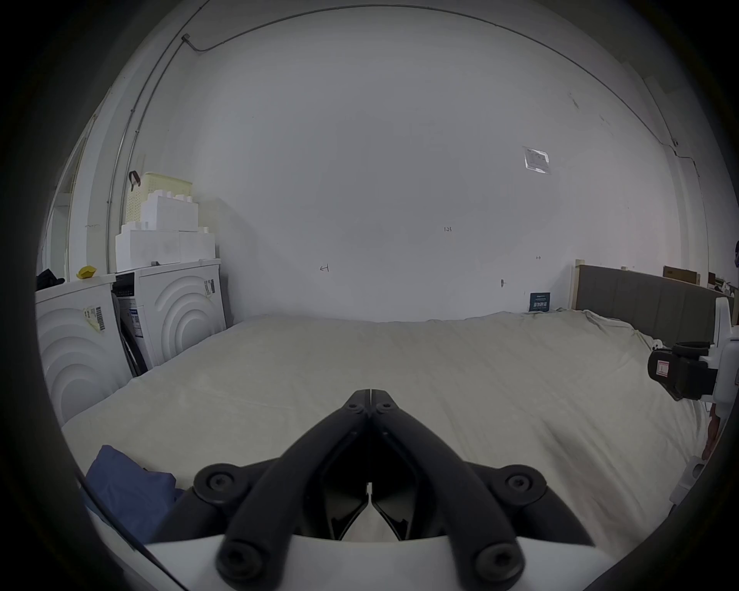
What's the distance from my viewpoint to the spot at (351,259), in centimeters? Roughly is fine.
109 centimeters
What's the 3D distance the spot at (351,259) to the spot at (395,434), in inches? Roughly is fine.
42 inches
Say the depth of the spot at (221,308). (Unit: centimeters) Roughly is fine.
103 centimeters
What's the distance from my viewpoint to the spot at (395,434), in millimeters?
72 millimeters
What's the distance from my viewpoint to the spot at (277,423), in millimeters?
358 millimeters
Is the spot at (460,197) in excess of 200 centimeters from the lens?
no
